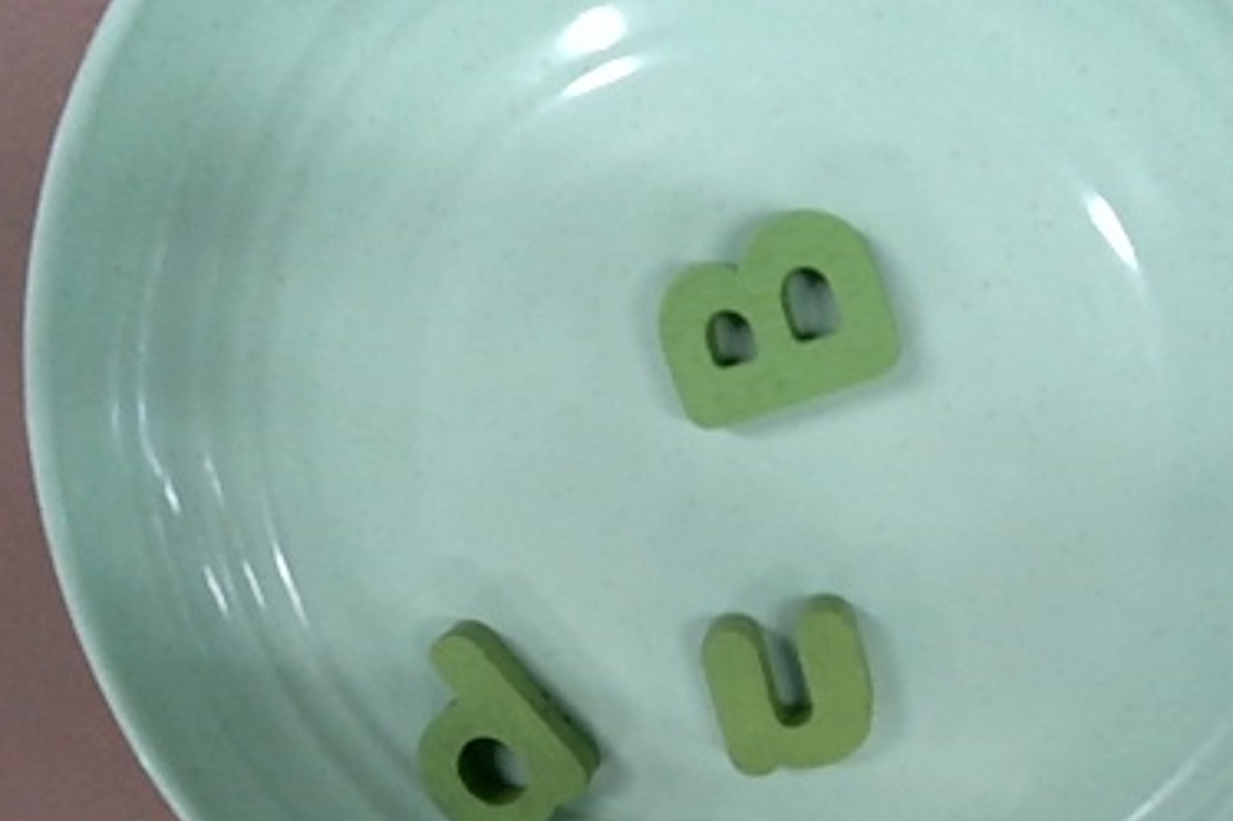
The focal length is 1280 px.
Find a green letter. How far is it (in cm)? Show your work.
Location: (502, 756)
Opposite edges: (430, 789), (542, 687)
Span in pixels = √((542 - 430)² + (789 - 687)²) = 151 px
Physical span ≈ 2.4 cm
Distance = focal length · physical span / span in pixels = 1280 · 2.4 / 151 = 20.3 cm
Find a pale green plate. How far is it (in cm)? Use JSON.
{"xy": [482, 57], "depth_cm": 17.3}
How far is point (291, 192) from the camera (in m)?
0.178
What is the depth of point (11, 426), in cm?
20.4
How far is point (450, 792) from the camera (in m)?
0.199
